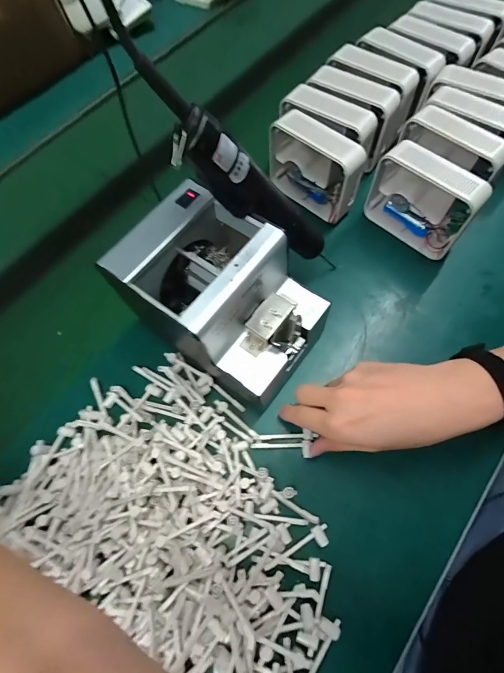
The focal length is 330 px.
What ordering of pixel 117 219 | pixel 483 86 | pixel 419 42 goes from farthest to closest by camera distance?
pixel 117 219 > pixel 419 42 > pixel 483 86

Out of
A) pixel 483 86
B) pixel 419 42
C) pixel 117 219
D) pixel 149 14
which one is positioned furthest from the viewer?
pixel 149 14

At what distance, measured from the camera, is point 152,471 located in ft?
1.10

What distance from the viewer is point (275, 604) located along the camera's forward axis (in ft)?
0.93

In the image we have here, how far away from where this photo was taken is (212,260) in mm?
365

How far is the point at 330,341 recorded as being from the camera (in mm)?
399

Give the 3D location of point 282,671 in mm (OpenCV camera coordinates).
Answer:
(27, 293, 270)

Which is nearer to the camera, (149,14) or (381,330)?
(381,330)

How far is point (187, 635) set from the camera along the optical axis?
0.28 m

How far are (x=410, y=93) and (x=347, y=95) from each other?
0.285 ft

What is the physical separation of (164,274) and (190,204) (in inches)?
2.72

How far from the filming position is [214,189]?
0.907 feet

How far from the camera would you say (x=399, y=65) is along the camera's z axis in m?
0.44

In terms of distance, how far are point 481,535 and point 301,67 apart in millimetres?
996

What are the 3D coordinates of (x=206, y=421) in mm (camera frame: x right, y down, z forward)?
(-51, 98, 367)

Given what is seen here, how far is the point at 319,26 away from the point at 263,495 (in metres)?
0.96

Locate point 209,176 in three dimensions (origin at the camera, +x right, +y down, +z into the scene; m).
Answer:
(-0.033, -0.125, 0.264)

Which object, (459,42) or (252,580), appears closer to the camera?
(252,580)

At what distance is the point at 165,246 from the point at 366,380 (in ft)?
0.71

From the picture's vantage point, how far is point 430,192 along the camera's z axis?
0.41 metres

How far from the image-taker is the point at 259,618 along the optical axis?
285 mm

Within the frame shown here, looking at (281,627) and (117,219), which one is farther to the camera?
(117,219)

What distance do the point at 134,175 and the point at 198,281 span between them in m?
0.33
